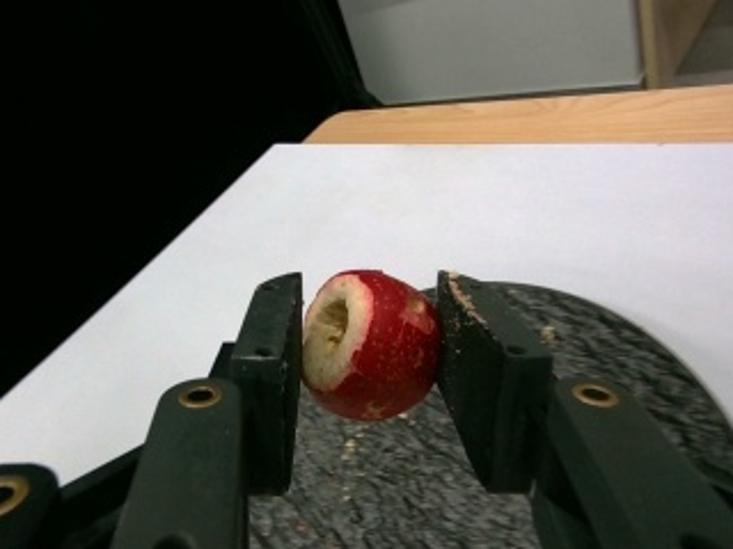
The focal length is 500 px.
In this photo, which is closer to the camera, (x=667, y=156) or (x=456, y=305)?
(x=456, y=305)

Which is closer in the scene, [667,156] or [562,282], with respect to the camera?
[562,282]

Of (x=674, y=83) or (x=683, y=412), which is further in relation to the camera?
(x=674, y=83)

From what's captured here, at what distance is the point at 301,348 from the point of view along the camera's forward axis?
9.3 centimetres

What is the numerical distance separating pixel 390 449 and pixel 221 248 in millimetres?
296

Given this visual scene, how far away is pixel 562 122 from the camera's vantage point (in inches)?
15.14

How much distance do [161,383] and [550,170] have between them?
0.313 m

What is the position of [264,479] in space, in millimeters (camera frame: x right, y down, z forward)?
(-15, 30, 72)

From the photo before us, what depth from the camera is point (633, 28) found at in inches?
42.96

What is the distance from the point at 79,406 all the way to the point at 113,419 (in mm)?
54

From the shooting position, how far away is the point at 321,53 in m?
1.211

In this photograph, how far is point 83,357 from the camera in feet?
1.417

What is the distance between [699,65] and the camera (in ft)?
3.977

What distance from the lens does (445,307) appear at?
97mm

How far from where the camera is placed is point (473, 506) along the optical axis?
200mm

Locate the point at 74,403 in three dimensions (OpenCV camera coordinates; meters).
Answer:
(-0.238, 0.105, 0.389)

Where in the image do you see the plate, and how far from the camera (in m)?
(610, 344), 0.211 m

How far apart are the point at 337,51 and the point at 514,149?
1001mm
